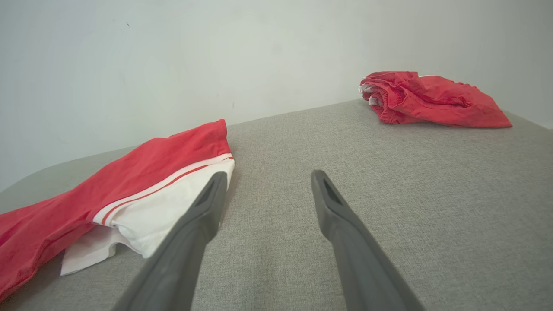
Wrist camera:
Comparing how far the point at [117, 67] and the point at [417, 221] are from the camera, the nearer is the point at [417, 221].
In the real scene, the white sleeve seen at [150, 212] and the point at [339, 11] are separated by 56 cm, point to point.
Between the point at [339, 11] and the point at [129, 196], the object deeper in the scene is the point at [339, 11].
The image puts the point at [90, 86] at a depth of 57 cm.
